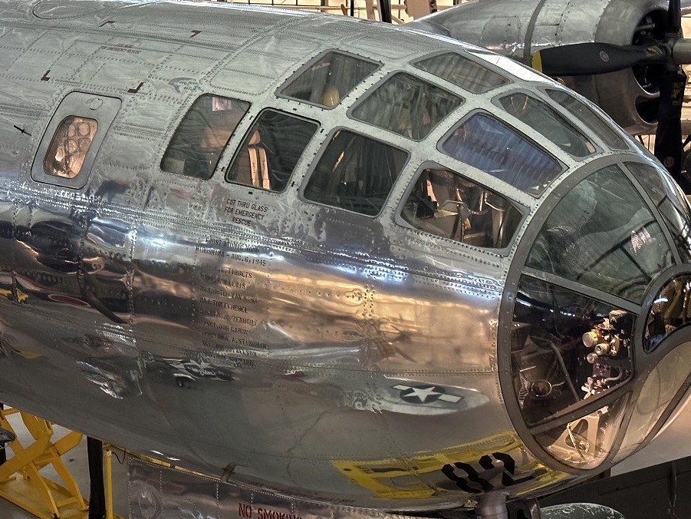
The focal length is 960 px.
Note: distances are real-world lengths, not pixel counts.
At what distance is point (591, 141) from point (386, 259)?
1.22 metres

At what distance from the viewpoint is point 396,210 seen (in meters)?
4.34

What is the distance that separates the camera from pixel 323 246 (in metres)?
4.38

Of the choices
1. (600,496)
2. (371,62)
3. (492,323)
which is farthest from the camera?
(600,496)

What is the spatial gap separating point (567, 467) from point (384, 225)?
1.39 m

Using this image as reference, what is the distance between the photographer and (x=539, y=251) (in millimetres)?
4206

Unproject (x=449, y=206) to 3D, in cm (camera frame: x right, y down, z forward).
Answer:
(47, -24, 434)

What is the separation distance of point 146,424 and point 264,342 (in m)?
1.00

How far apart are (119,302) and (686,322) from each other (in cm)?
268

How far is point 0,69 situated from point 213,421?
8.35ft

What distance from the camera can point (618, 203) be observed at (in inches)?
176

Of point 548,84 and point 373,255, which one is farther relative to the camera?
point 548,84

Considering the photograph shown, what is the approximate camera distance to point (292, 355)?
441 cm

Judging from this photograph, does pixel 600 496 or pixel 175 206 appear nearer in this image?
pixel 175 206

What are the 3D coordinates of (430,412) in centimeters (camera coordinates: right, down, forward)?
(38, 68, 431)

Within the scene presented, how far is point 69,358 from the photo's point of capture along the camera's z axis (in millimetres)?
5006

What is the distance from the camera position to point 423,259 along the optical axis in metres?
4.26

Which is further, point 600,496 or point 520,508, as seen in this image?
point 600,496

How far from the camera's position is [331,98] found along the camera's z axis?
15.5ft

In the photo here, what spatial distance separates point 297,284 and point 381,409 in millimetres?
683

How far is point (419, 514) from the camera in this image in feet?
23.2

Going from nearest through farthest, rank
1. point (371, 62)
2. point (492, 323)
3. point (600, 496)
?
point (492, 323) < point (371, 62) < point (600, 496)

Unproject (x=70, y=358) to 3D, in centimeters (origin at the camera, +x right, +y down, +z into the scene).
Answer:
(-144, 52, 499)
